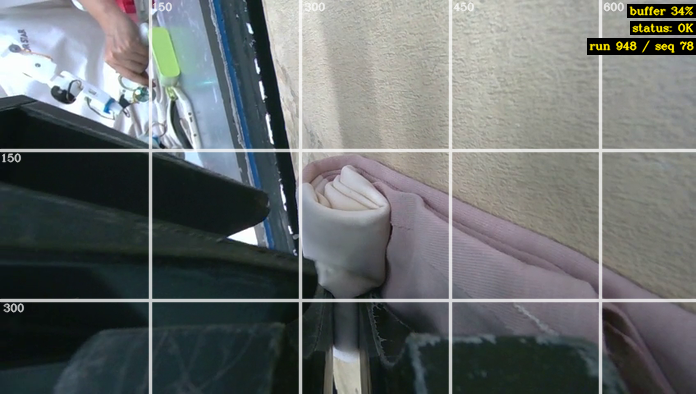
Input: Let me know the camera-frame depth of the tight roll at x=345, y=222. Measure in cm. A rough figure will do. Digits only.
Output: 11
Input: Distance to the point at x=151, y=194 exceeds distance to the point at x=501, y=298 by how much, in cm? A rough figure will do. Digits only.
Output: 5
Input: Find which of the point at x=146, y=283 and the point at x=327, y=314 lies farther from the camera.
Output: point at x=327, y=314
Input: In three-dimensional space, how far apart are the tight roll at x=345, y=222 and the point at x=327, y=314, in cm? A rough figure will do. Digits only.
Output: 3
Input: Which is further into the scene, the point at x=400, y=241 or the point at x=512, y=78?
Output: point at x=400, y=241
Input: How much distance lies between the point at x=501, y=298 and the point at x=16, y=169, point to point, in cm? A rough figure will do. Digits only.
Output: 14
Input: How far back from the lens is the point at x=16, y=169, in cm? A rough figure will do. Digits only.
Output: 11
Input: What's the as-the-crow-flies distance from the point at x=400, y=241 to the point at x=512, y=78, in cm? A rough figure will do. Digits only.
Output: 6
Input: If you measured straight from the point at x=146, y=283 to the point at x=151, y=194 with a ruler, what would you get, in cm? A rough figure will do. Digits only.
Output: 7
